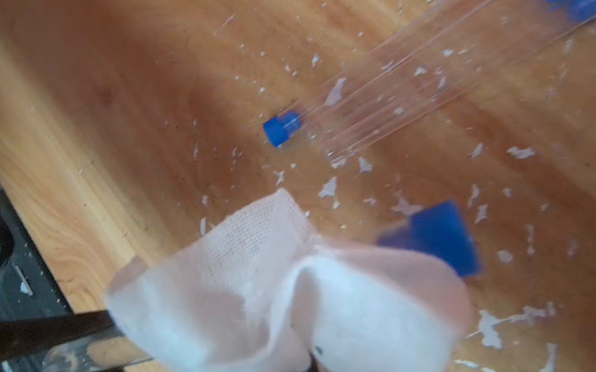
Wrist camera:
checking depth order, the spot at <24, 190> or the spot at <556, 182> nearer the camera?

the spot at <556, 182>

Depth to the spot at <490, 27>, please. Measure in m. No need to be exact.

0.18 m

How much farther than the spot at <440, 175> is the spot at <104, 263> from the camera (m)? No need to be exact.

0.06 m

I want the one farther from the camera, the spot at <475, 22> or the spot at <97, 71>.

the spot at <97, 71>

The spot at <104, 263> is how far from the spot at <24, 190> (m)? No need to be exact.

0.10 m

